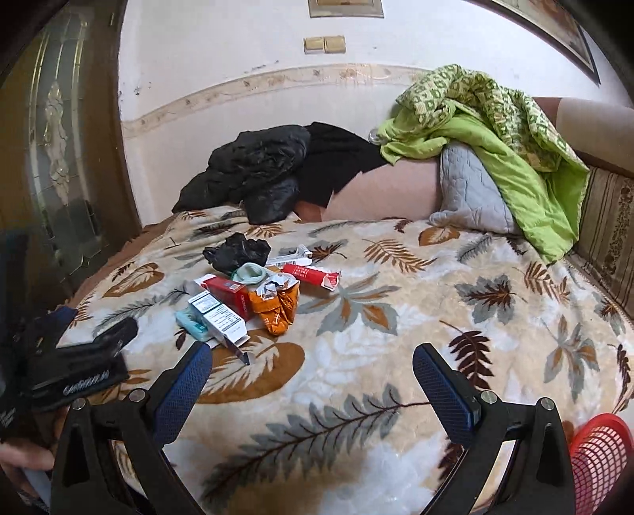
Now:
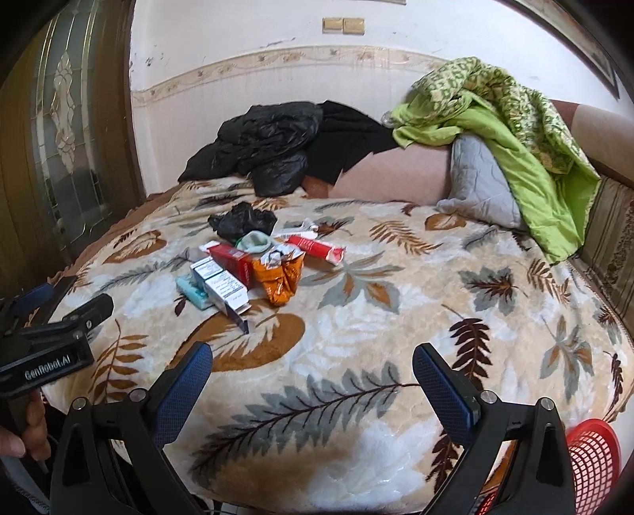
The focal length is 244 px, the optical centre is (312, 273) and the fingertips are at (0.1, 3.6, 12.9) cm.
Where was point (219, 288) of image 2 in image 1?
[217, 322]
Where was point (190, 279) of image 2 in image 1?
[188, 312]
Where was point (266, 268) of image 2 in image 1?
[263, 300]
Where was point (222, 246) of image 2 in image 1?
[219, 278]
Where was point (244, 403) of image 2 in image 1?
[249, 433]
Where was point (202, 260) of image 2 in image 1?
[199, 294]
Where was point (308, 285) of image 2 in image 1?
[305, 312]
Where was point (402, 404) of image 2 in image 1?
[405, 424]
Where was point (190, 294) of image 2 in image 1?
[190, 328]
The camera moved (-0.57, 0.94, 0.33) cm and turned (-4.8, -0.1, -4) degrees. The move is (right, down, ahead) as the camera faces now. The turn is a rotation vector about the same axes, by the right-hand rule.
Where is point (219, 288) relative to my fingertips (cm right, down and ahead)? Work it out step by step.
In image 1: (217, 322)
Lens distortion: small
Corrected for the turn = (217, 322) rotated by (4.8, 0.1, 4) degrees = (216, 294)
Shift in y = 294 - 288 = 6 px, too small to triangulate
Depth ≈ 26.9 cm
Right of the camera ≈ -10.8 cm
Down from the camera ≈ 1.7 cm
Offset = (right, down, depth) - fingertips = (-10.8, 1.7, 26.9) - (0.1, 3.6, 12.9) = (-10.9, -1.9, 14.0) cm
Would closing now pinch that exact spot? no
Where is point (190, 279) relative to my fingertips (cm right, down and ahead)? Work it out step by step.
In image 1: (188, 312)
Lens distortion: too large to triangulate
Depth ≈ 32.4 cm
Right of the camera ≈ -17.8 cm
Down from the camera ≈ 0.8 cm
Offset = (right, down, depth) - fingertips = (-17.8, 0.8, 32.4) - (0.1, 3.6, 12.9) = (-17.9, -2.8, 19.5) cm
Would closing now pinch that exact spot? no
